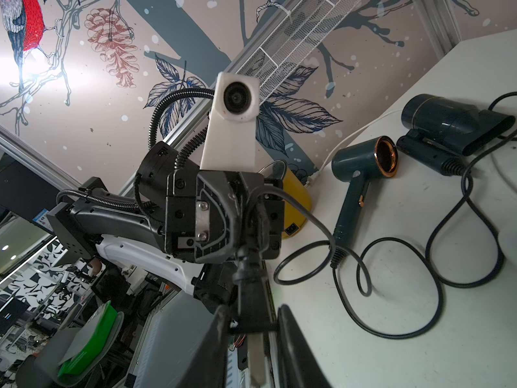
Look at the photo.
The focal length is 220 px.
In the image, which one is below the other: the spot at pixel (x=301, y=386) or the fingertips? The spot at pixel (x=301, y=386)
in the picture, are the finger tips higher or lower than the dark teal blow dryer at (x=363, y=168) Lower
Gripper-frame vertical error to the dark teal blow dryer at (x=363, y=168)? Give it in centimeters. Down: 6.7 cm
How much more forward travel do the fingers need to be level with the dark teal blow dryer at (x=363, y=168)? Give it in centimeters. About 34.6 cm
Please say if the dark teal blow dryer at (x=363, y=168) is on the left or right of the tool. Right
